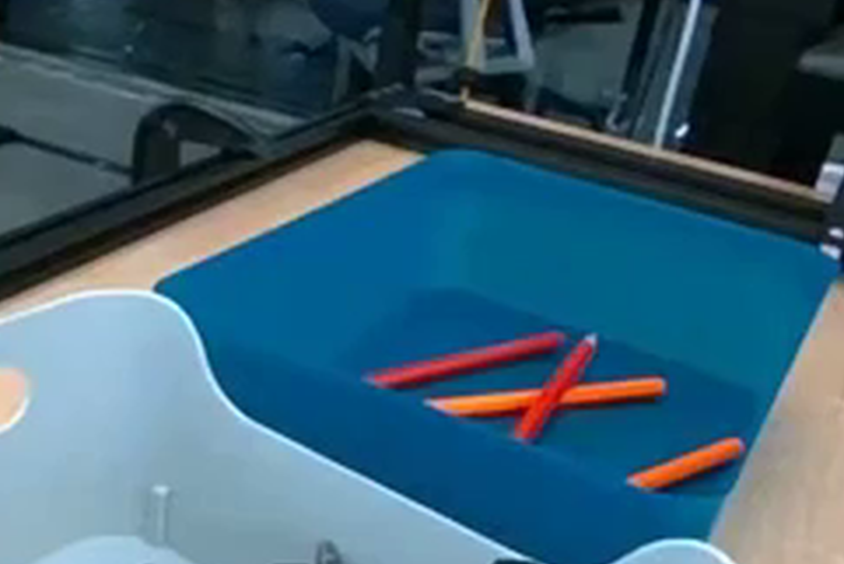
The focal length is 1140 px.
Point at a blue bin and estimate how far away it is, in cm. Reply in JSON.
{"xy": [481, 250], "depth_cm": 56.0}
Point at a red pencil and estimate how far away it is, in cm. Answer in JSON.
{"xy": [583, 355], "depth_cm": 48.6}
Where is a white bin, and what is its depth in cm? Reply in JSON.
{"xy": [131, 478], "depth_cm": 33.4}
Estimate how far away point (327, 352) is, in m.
0.480
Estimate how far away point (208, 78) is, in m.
3.837
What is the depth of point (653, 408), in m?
0.481
